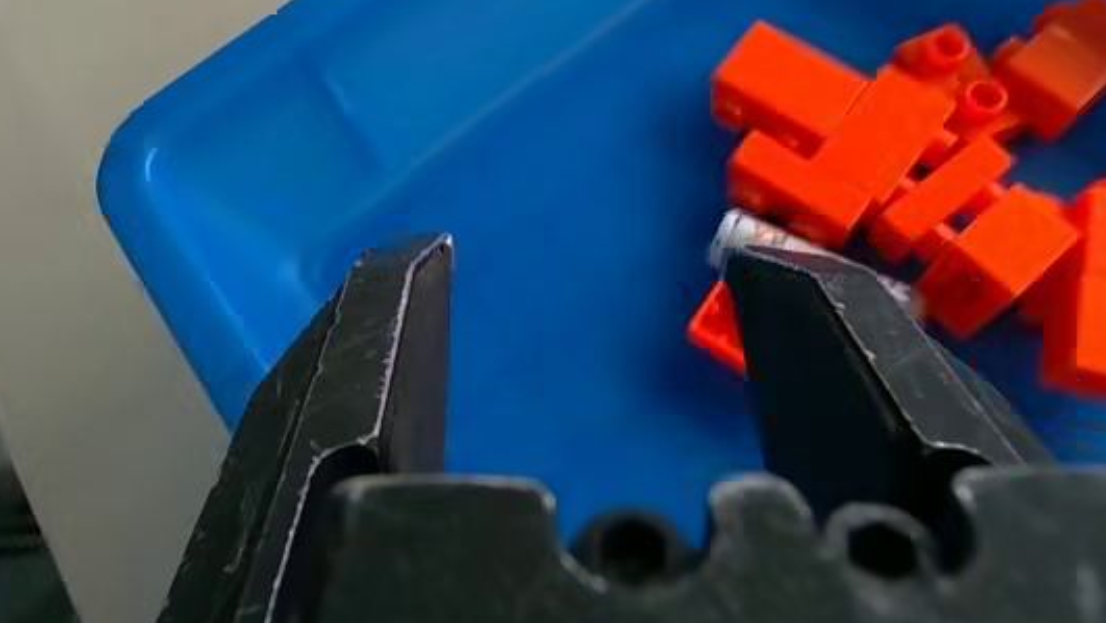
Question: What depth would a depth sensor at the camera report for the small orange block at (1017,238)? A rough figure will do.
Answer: approx. 15 centimetres

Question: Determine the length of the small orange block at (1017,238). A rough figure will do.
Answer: approx. 3 centimetres

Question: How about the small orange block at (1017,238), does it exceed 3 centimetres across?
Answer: nope

